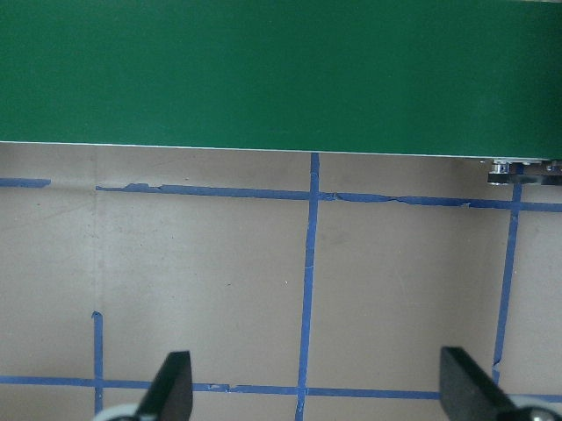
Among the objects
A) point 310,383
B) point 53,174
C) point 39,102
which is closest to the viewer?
point 39,102

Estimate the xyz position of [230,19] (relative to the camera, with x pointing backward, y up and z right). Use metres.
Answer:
(-0.375, 0.174, -0.052)

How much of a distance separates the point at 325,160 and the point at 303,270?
0.430 feet

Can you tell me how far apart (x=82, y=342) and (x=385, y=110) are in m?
0.43

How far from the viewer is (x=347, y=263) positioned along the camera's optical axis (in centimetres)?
47.5

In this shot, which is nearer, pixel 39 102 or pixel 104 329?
pixel 39 102

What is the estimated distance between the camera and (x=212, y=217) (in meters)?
0.47

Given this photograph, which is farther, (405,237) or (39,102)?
(405,237)

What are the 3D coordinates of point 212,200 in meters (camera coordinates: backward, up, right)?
(-0.464, 0.008, -0.084)

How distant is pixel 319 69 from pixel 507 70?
0.18 metres

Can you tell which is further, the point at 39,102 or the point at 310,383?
the point at 310,383

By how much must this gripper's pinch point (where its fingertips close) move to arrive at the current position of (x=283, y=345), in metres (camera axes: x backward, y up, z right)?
(-0.325, -0.104, -0.015)

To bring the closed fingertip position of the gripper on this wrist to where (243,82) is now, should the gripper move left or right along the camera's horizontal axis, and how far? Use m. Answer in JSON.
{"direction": "left", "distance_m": 0.051}

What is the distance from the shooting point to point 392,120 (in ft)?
1.26

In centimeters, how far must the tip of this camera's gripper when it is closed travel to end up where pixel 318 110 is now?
27.2

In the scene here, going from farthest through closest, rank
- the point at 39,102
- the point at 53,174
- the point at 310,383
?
the point at 310,383 > the point at 53,174 > the point at 39,102

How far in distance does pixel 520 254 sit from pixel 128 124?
0.46 meters

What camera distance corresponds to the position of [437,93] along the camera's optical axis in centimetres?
38.4

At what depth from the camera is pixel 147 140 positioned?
0.38 m

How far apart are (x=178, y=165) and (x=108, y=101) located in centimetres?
10.5

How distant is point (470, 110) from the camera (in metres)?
0.39

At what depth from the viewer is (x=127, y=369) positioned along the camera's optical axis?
485 mm

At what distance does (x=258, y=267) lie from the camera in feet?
1.55

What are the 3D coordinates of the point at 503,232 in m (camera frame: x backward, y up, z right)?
(-0.474, -0.029, 0.254)

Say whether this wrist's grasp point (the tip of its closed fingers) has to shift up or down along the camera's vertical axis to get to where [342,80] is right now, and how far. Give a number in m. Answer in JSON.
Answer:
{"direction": "up", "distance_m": 0.180}

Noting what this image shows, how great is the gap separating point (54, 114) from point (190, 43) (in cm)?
14.5

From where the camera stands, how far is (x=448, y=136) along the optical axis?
38.8 cm
